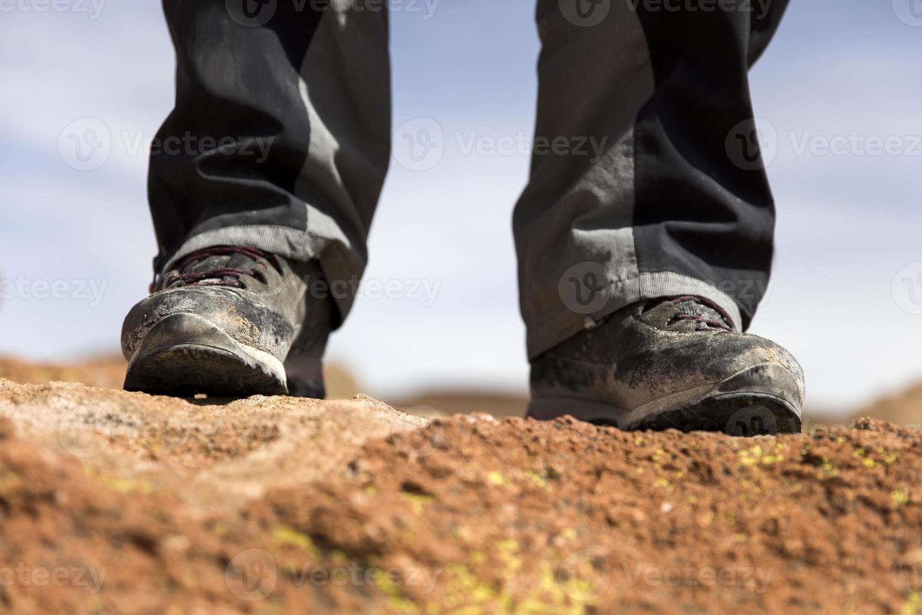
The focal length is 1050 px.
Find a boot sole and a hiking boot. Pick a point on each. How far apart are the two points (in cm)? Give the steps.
Boot sole: at (700, 406), depth ≈ 75.8 cm
Hiking boot: at (670, 373), depth ≈ 79.3 cm
Offset in the image plane ≈ 2.6 cm
Depth offset = 79.3 - 75.8 = 3.5 cm
Straight-line distance = sqrt(offset in the image plane^2 + depth offset^2) = sqrt(2.6^2 + 3.5^2) = 4.4 cm
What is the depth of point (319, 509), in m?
0.525
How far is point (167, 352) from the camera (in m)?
0.771
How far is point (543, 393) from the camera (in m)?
0.953
